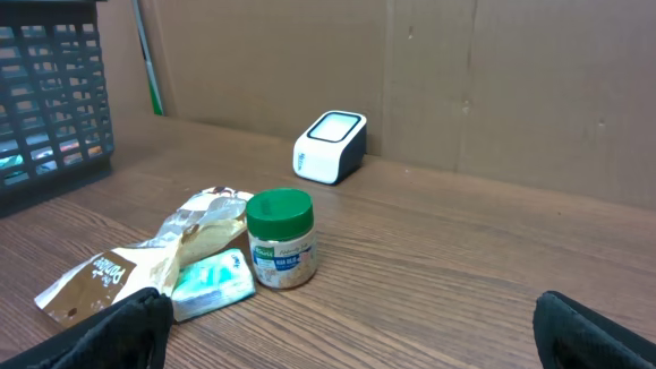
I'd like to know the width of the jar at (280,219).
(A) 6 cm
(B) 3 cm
A

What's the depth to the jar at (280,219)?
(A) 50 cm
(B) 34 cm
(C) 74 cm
B

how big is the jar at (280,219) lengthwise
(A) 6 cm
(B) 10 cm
B

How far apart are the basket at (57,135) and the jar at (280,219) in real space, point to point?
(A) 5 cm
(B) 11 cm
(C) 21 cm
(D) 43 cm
D

